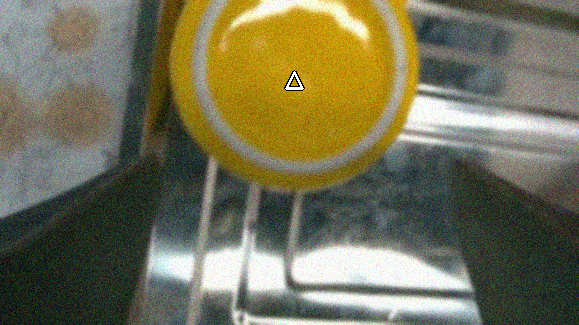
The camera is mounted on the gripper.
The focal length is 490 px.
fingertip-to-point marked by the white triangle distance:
0.028 m
